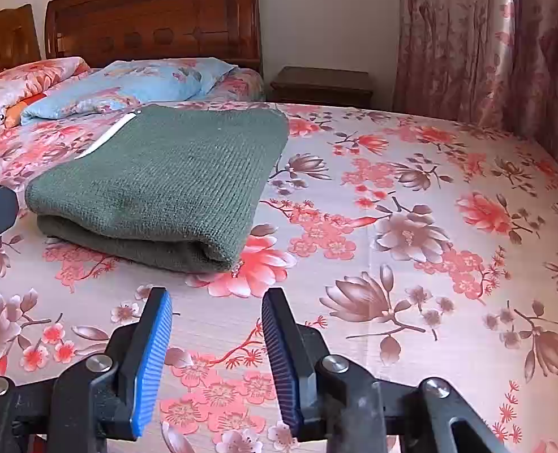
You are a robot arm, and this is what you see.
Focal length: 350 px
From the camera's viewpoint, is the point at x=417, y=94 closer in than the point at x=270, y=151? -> no
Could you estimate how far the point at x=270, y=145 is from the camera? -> It's 35.2 centimetres away.
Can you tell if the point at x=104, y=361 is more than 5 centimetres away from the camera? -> yes
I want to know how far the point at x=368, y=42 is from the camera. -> The depth is 154.3 centimetres.
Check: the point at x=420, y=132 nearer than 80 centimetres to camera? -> yes
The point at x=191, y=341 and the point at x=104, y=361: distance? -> About 15.5 centimetres.
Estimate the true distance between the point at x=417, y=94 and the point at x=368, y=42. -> About 58.2 centimetres, straight-line.
